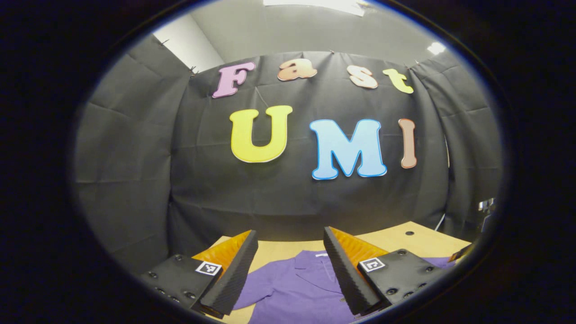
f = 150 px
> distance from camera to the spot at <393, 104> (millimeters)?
about 705mm
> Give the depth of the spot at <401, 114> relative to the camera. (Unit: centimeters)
about 69.1cm
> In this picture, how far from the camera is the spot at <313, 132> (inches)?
about 29.2in
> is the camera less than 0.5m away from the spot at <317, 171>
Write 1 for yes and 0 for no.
0
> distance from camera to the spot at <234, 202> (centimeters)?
about 73.8cm
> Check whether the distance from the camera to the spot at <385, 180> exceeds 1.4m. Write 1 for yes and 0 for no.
0
